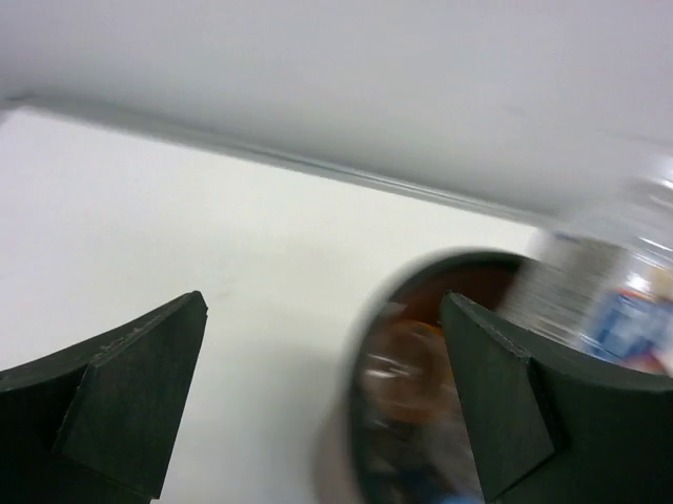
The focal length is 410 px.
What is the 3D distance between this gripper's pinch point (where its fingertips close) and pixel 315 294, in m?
0.346

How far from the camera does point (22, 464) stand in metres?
0.066

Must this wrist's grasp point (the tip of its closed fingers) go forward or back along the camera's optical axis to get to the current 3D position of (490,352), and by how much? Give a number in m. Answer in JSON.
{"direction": "back", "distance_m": 0.045}

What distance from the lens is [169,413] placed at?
0.119m

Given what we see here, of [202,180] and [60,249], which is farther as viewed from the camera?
[202,180]

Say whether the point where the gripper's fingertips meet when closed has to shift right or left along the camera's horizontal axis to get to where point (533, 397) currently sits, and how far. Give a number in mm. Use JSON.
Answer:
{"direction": "right", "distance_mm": 45}

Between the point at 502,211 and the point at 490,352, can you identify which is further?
the point at 502,211

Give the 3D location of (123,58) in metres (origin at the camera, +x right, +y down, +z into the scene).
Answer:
(-0.295, -0.265, 0.555)

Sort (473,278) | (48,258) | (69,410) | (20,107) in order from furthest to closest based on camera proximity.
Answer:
1. (20,107)
2. (48,258)
3. (473,278)
4. (69,410)

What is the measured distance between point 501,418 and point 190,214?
0.488m

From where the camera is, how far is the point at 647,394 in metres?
0.051

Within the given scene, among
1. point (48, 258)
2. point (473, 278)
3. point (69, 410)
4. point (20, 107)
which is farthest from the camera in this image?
point (20, 107)

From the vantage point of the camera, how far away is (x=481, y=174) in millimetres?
615

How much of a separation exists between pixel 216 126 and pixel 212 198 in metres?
0.145

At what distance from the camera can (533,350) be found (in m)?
0.090

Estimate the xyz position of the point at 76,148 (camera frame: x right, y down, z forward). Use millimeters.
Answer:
(-351, -138, 542)

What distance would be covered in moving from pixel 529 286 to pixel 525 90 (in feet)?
1.182

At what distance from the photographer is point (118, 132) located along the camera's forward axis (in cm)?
57.2

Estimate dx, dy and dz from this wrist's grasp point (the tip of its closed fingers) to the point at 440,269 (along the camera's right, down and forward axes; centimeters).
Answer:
(6.5, -0.9, 9.2)

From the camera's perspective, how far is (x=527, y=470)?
8.4 cm

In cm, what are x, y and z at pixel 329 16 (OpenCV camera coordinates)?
(-1.3, -27.3, 47.1)

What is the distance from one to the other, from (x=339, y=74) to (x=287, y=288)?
280mm

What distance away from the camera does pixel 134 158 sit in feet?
1.811

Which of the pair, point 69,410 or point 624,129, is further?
point 624,129

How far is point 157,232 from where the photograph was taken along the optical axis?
1.632 ft

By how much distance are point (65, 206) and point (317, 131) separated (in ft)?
1.111

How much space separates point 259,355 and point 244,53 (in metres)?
0.377
